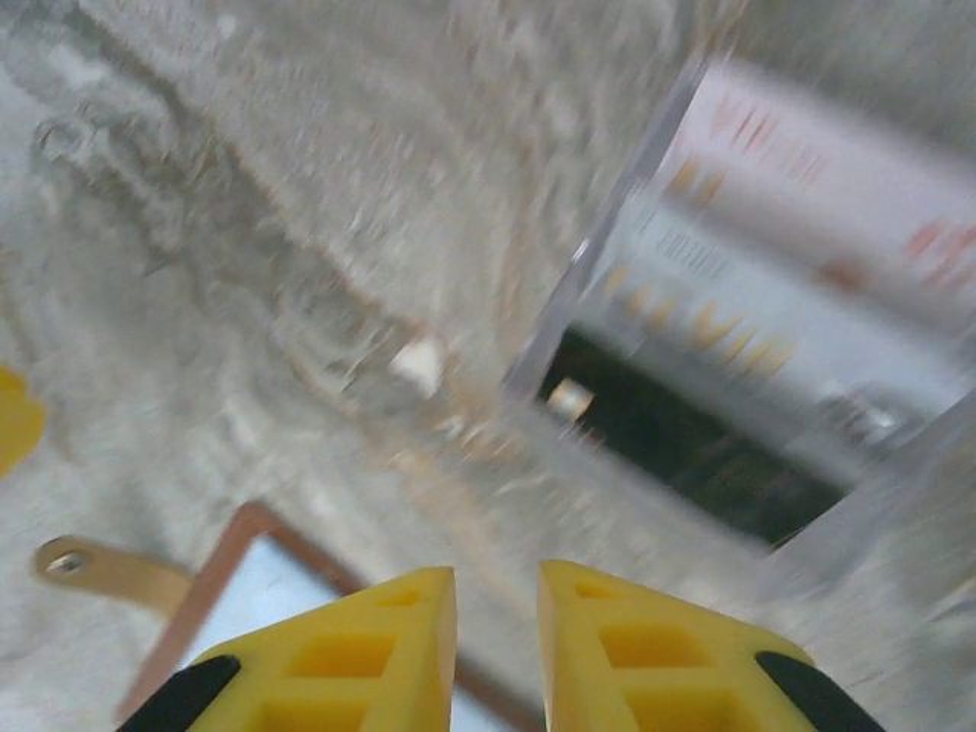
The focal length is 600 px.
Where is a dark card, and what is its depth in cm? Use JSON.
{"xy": [687, 443], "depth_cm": 17.4}
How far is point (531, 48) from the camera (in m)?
0.231
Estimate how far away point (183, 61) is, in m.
0.267
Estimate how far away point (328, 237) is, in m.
0.242
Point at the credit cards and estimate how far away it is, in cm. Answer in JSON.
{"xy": [793, 246], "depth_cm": 15.5}
